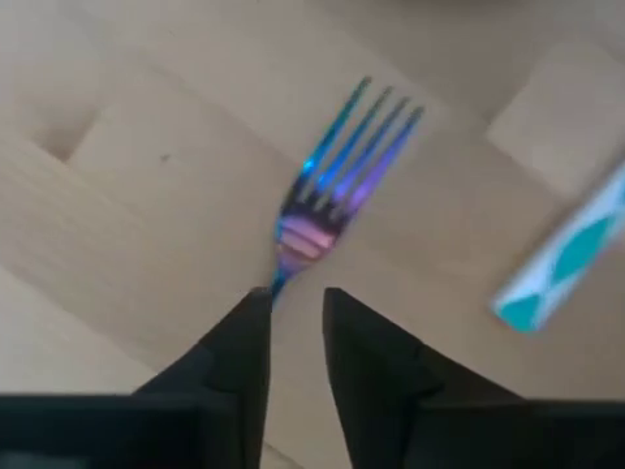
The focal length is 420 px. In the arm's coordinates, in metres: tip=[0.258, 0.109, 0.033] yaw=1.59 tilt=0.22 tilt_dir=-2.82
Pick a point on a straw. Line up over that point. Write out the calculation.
Straw: pixel (599, 214)
Where the gripper would land: (299, 272)
Offset right in the picture ≈ 0.097 m
Offset up in the picture ≈ 0.020 m
Picture right, in the arm's axes = (cos(yaw), sin(yaw)) = (cos(1.59), sin(1.59)) = (-0.019, 1.000)
Picture up, in the arm's axes = (-sin(yaw), cos(yaw)) = (-1.000, -0.019)
Move = offset right * picture right + offset up * picture up = 0.097 * (-0.019, 1.000) + 0.020 * (-1.000, -0.019) = (-0.022, 0.097) m
Goal = tip + move = (0.258, 0.109) + (-0.022, 0.097) = (0.236, 0.206) m
Length of the move = sqrt((-0.022)^2 + 0.097^2) = 0.099 m
Lined up already (within 0.02 m)? 0.099 >= 0.02, so no
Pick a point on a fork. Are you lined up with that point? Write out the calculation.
Fork: pixel (335, 183)
Where the gripper would land: (299, 272)
Offset right in the picture ≈ 0.012 m
Offset up in the picture ≈ 0.030 m
Picture right, in the arm's axes = (cos(yaw), sin(yaw)) = (cos(1.59), sin(1.59)) = (-0.019, 1.000)
Picture up, in the arm's axes = (-sin(yaw), cos(yaw)) = (-1.000, -0.019)
Move = offset right * picture right + offset up * picture up = 0.012 * (-0.019, 1.000) + 0.030 * (-1.000, -0.019) = (-0.030, 0.011) m
Goal = tip + move = (0.258, 0.109) + (-0.030, 0.011) = (0.228, 0.120) m
Length of the move = sqrt((-0.030)^2 + 0.011^2) = 0.032 m
Lined up (within 0.02 m)? 0.032 >= 0.02, so no
